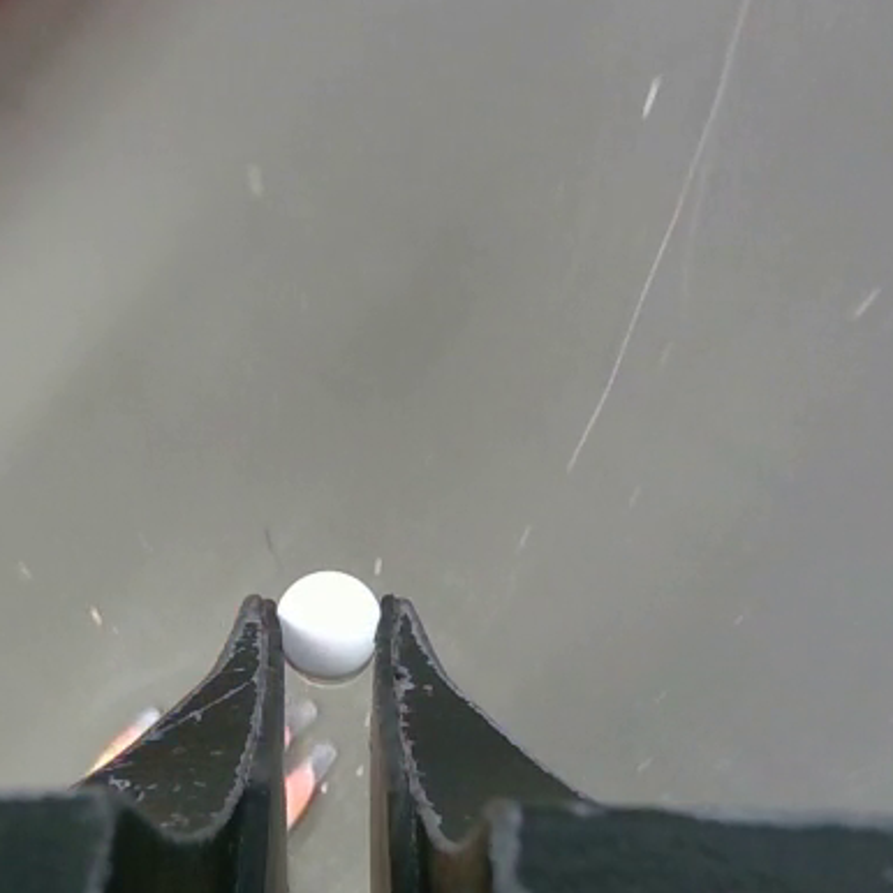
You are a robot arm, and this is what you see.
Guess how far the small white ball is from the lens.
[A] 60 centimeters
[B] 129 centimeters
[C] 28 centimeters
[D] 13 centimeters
D
